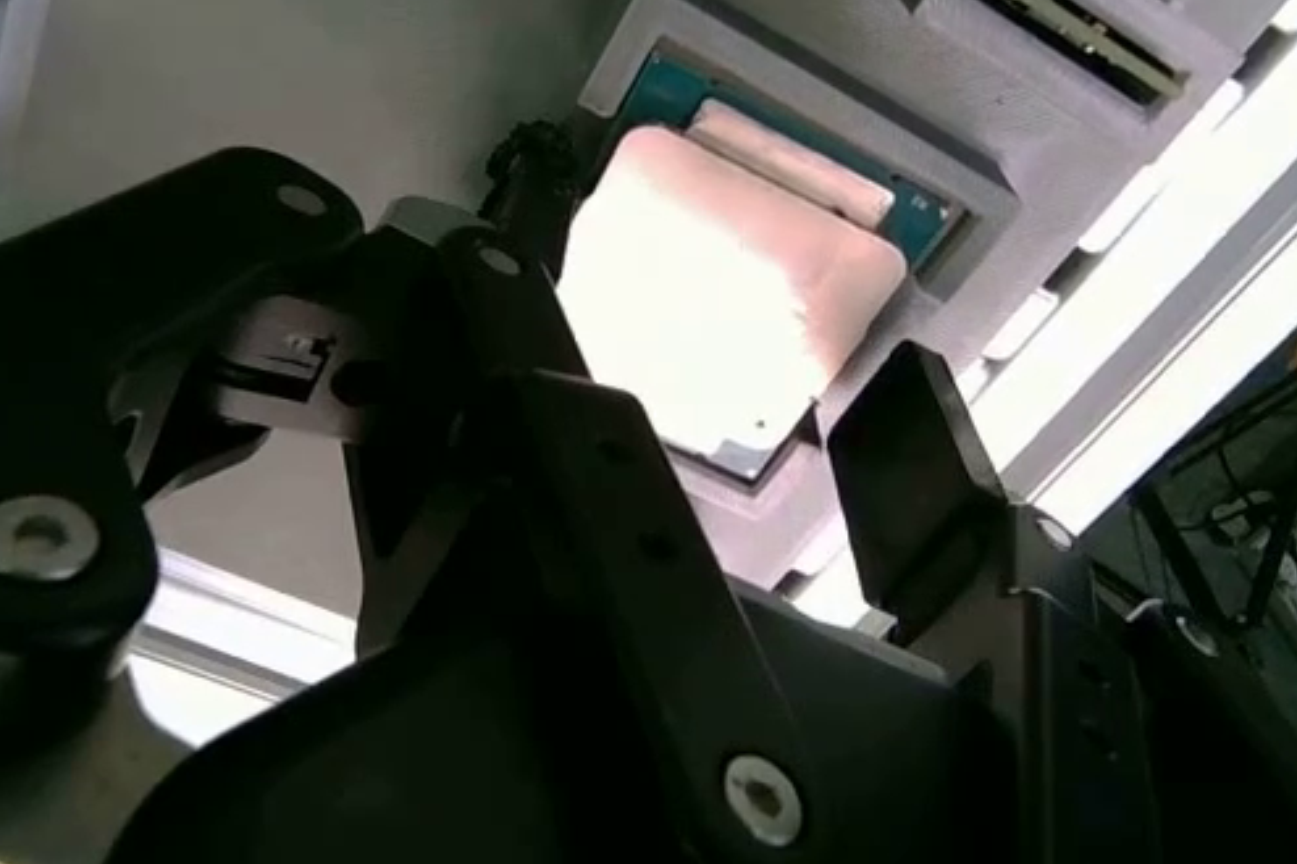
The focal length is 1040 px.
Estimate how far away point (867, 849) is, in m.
0.072
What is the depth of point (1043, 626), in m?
0.098
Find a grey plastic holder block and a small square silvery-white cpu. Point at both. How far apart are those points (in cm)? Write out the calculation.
Grey plastic holder block: pixel (649, 19), depth ≈ 12.4 cm
Small square silvery-white cpu: pixel (725, 274), depth ≈ 13.9 cm
Gap across the image ≈ 3.1 cm
Depth gap = 13.9 - 12.4 = 1.5 cm
Straight-line distance = √(gap across the image² + depth gap²) = √(3.1² + 1.5²) = 3.4 cm
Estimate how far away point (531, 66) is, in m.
0.141
